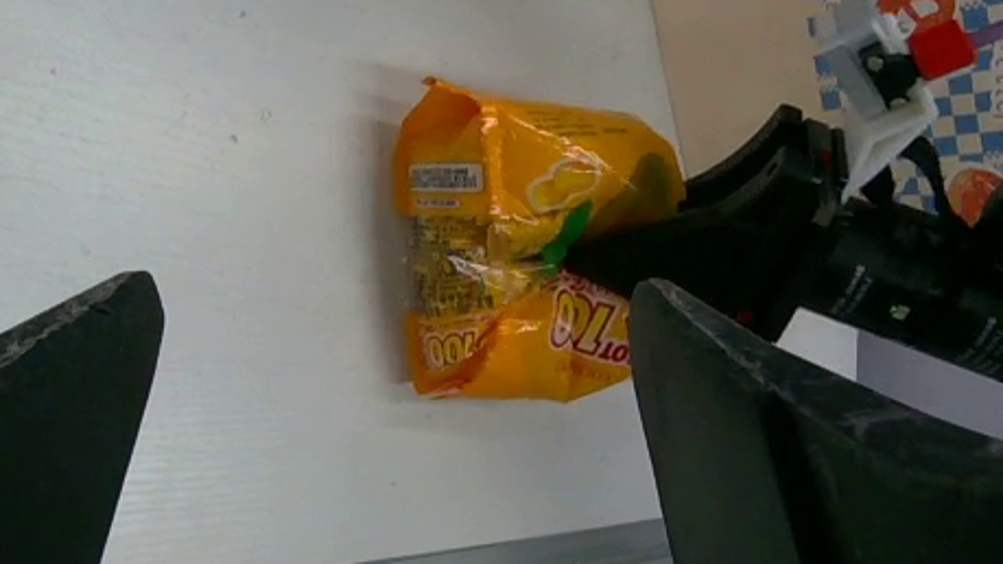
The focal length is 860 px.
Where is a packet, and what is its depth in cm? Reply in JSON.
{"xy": [503, 180], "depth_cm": 38.4}
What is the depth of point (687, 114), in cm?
59.2
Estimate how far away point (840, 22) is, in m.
0.354
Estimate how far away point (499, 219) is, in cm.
38.5
